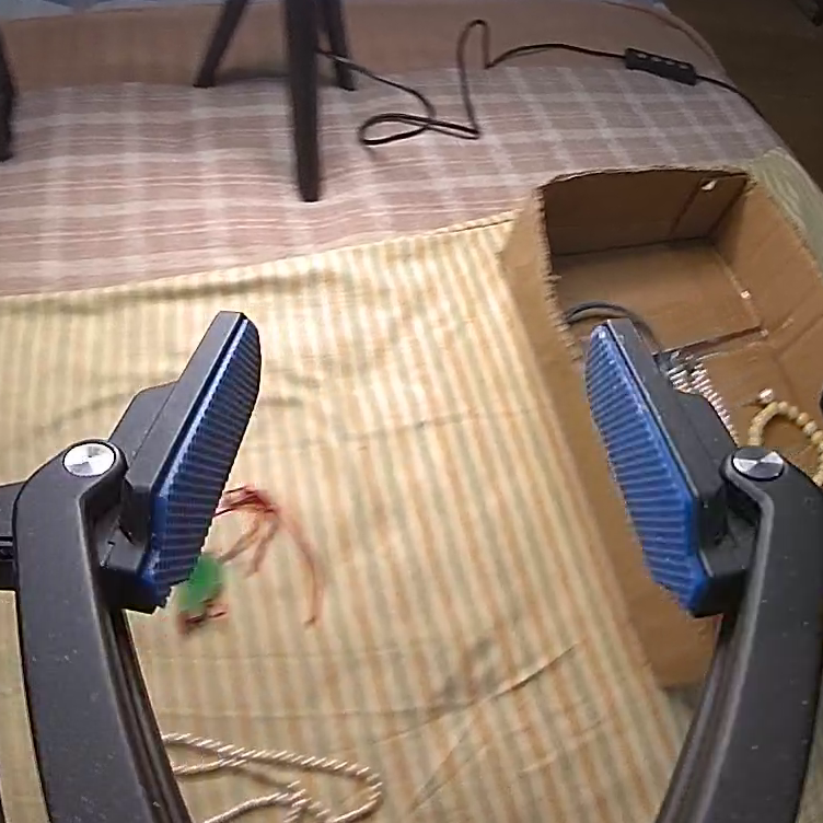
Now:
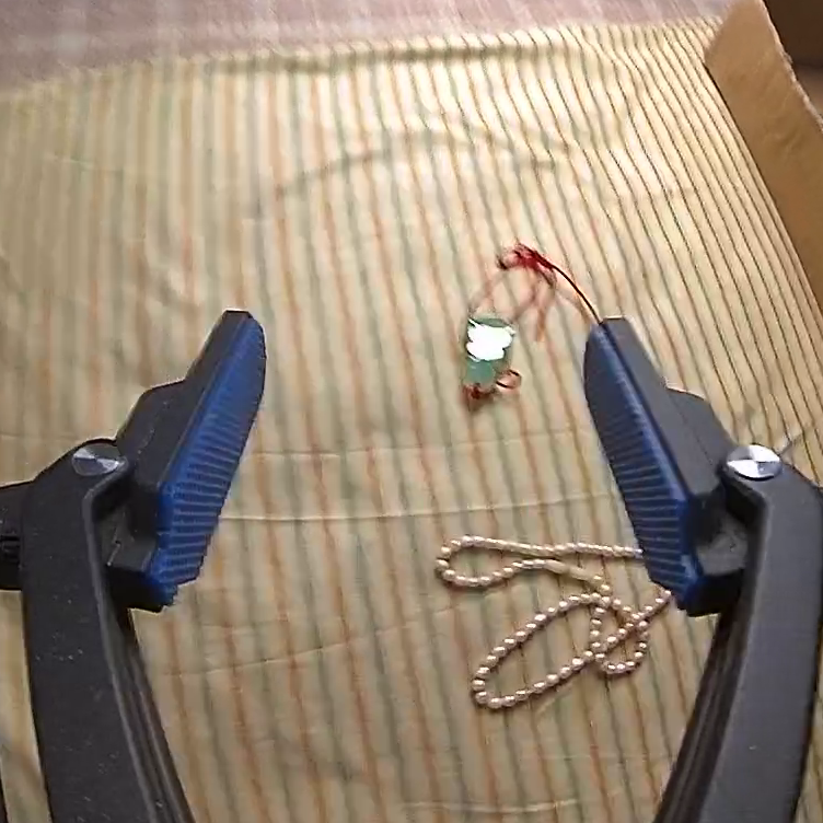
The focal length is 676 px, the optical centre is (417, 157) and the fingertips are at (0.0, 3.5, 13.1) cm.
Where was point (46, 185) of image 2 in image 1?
out of view
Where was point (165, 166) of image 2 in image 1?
out of view
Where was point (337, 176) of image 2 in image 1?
[88, 417]
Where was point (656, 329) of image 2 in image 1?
[381, 565]
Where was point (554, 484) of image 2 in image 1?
[258, 701]
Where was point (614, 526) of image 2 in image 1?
[314, 742]
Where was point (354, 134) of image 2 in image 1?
[108, 376]
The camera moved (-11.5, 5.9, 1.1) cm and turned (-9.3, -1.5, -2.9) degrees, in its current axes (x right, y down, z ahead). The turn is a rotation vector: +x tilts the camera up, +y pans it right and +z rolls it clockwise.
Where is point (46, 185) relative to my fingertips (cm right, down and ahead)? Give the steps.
Match in image 1: out of view, so can't triangulate
Depth ≈ 24.1 cm
Right of the camera ≈ -14.9 cm
Down from the camera ≈ 1.1 cm
Offset = (right, down, depth) − fingertips = (-14.9, 1.1, 24.1) − (0.0, 3.5, 13.1) = (-14.9, -2.4, 11.0) cm
Would the fingertips close on that exact spot? no
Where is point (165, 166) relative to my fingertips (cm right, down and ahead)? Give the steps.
Match in image 1: out of view, so can't triangulate
Depth ≈ 25.9 cm
Right of the camera ≈ -10.2 cm
Down from the camera ≈ 0.4 cm
Offset = (right, down, depth) − fingertips = (-10.2, 0.4, 25.9) − (0.0, 3.5, 13.1) = (-10.2, -3.1, 12.8) cm
Would the fingertips close on that exact spot? no
